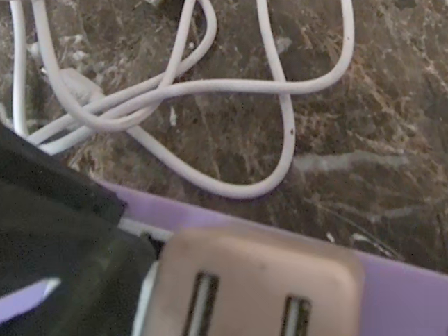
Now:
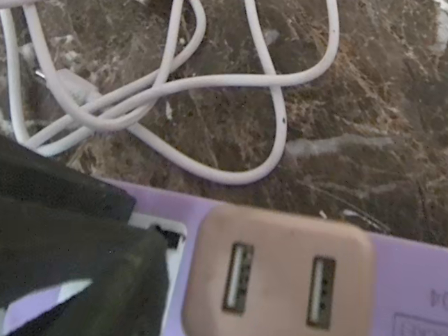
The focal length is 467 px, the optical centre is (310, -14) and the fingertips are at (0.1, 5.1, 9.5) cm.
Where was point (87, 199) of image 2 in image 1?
[75, 195]
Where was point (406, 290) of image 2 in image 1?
[417, 326]
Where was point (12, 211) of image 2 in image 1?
out of view
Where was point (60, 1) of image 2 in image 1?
[73, 0]
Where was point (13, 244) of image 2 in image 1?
out of view
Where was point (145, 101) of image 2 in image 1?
[148, 103]
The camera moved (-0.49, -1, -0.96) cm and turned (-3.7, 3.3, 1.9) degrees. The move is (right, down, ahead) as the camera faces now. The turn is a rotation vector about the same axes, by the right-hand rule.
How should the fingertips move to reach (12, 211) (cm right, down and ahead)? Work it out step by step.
Match in image 1: out of view, so can't triangulate
Estimated depth ≈ 9.2 cm
Right of the camera ≈ -5.9 cm
Down from the camera ≈ 4.1 cm
Offset = (right, down, depth) − fingertips = (-5.9, 4.1, 9.2) − (0.1, 5.1, 9.5) = (-6.0, -1.0, -0.3) cm
Would the fingertips close on that exact spot? no
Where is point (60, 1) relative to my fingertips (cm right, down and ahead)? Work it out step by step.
Match in image 1: (73, 0)
Lens distortion: small
Without the rotation = (73, 0) rotated by (3.7, -3.3, -1.9) degrees = (38, -22)
Parallax in y = -22 − 1 = -23 px
Pixels from centre = -22 − (-14) = -8 px
Depth = (focal length × move down − pixels from centre × move ahead) / parallax = (467 × (-1) − (-8) × (-0.96)) / (-23) = (-467 − 7.68) / (-23) = -474.68 / (-23) = 20.6 cm
Right of the camera = (x − centre x) × depth / focal length = (60 − 310) × 20.6 / 467 = -11.0 cm
Down from the camera = (y − centre y) × depth / focal length = (1 − (-14)) × 20.6 / 467 = 0.7 cm
Offset = (right, down, depth) − fingertips = (-11.0, 0.7, 20.6) − (0.1, 5.1, 9.5) = (-11.1, -4.4, 11.1) cm
Would the fingertips close on that exact spot? no
